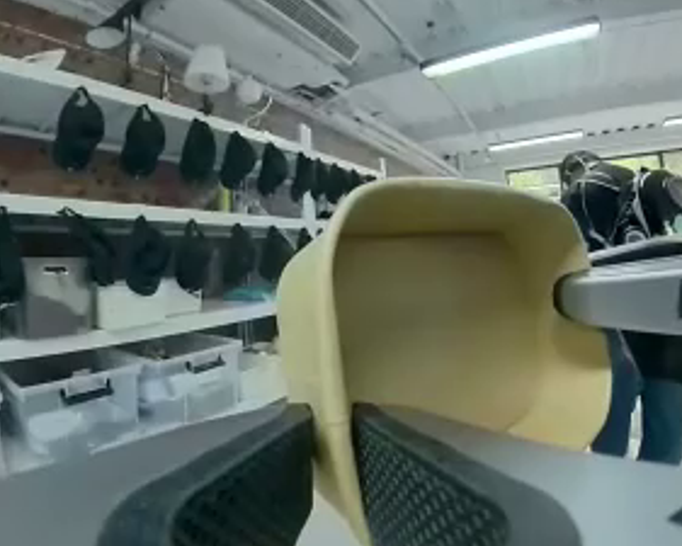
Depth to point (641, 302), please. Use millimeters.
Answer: 143
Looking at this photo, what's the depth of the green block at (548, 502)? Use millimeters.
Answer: Green block not visible
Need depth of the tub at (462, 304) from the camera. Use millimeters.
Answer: 162
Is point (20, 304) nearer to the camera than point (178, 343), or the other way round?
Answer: point (20, 304)
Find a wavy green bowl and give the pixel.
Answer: Not in this picture
